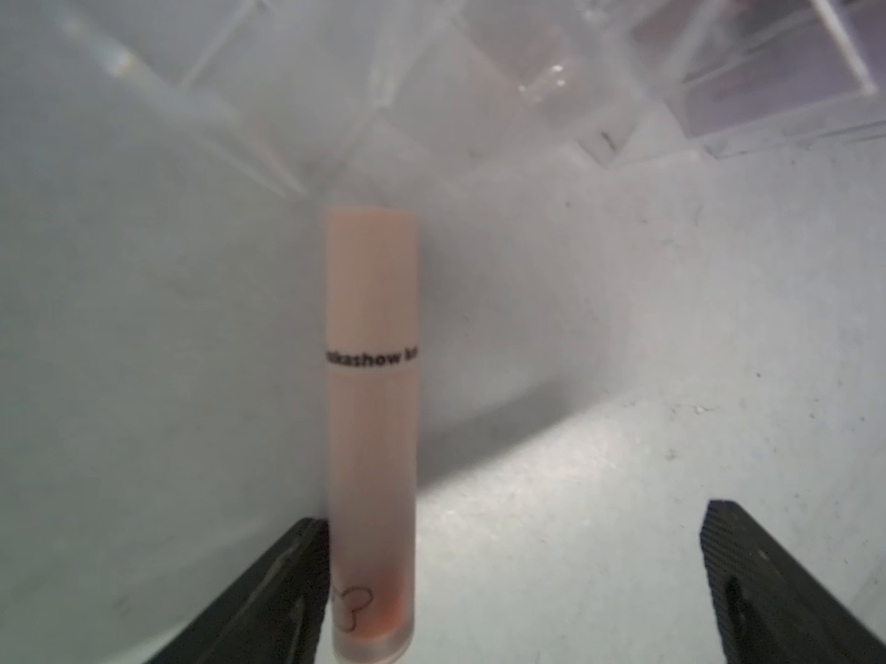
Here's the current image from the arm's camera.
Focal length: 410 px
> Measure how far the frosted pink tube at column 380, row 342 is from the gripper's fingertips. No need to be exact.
~5 cm
